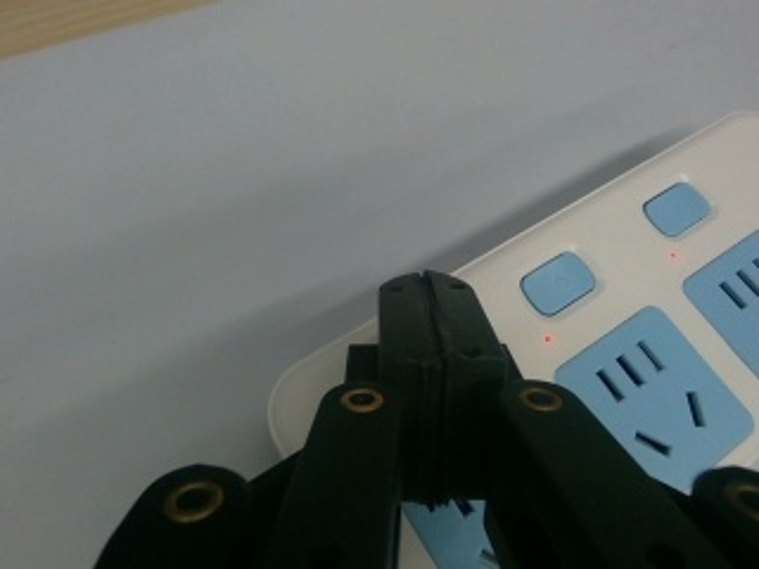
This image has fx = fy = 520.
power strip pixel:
726,238
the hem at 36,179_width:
No hem visible
